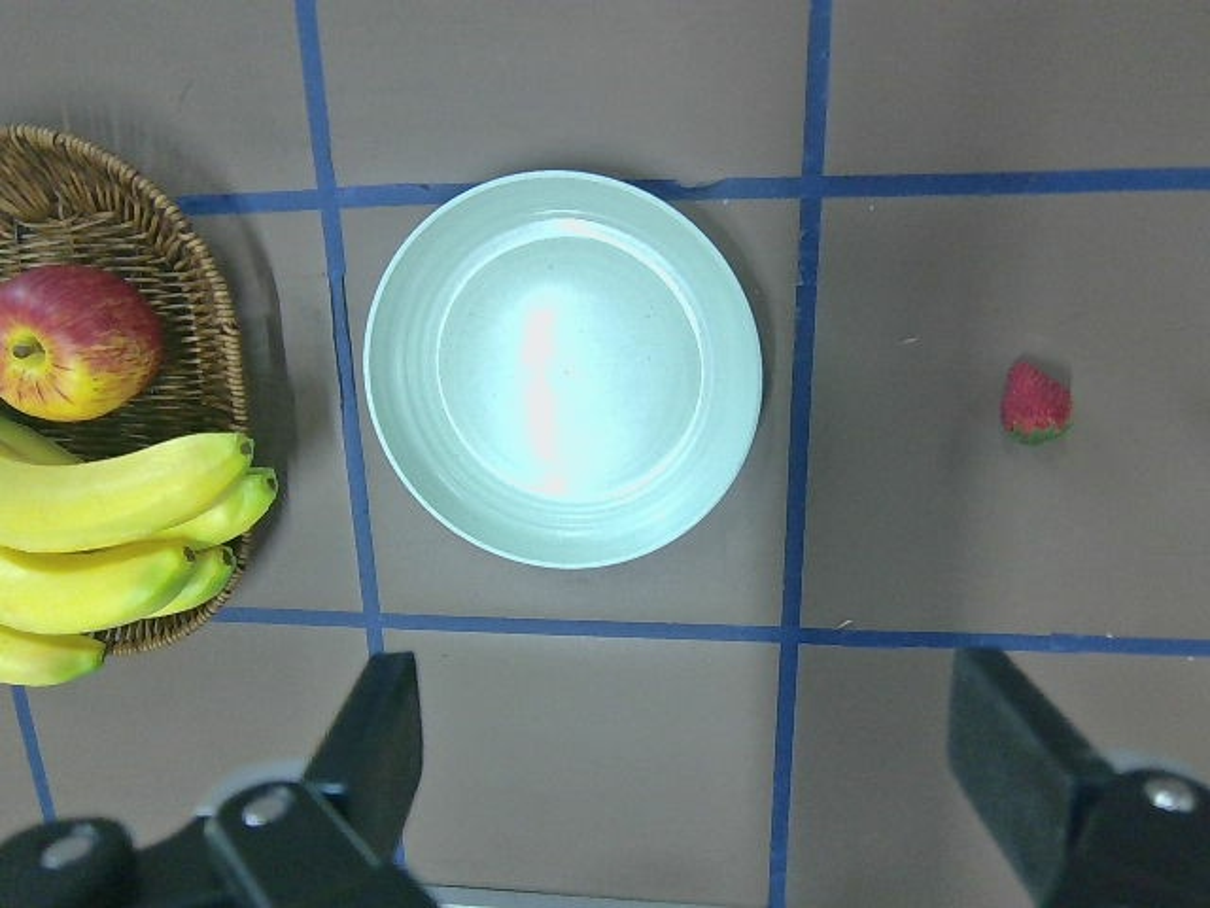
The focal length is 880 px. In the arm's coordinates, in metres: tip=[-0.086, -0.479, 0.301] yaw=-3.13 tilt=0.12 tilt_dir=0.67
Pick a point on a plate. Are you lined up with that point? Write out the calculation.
Plate: pixel (560, 364)
Spot straight below the gripper: (710, 368)
Gap right in the picture ≈ -0.076 m
Gap up in the picture ≈ 0.001 m
Picture right, in the arm's axes = (cos(yaw), sin(yaw)) = (cos(-3.13), sin(-3.13)) = (-1.000, -0.012)
Picture up, in the arm's axes = (-sin(yaw), cos(yaw)) = (0.012, -1.000)
Move = gap right × picture right + gap up × picture up = -0.076 × (-1.000, -0.012) + 0.001 × (0.012, -1.000) = (0.076, 0.000) m
Goal = tip + move = (-0.086, -0.479) + (0.076, 0.000) = (-0.010, -0.479) m
Length of the move = √(0.076² + 0.000²) = 0.076 m
Lined up (within 0.02 m)? 0.076 ≥ 0.02, so no
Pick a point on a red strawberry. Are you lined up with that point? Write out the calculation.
Red strawberry: pixel (1035, 405)
Spot straight below the gripper: (710, 368)
Gap right in the picture ≈ 0.151 m
Gap up in the picture ≈ -0.015 m
Picture right, in the arm's axes = (cos(yaw), sin(yaw)) = (cos(-3.13), sin(-3.13)) = (-1.000, -0.012)
Picture up, in the arm's axes = (-sin(yaw), cos(yaw)) = (0.012, -1.000)
Move = gap right × picture right + gap up × picture up = 0.151 × (-1.000, -0.012) + (-0.015) × (0.012, -1.000) = (-0.151, 0.013) m
Goal = tip + move = (-0.086, -0.479) + (-0.151, 0.013) = (-0.237, -0.466) m
Length of the move = √((-0.151)² + 0.013²) = 0.152 m
Lined up (within 0.02 m)? 0.152 ≥ 0.02, so no
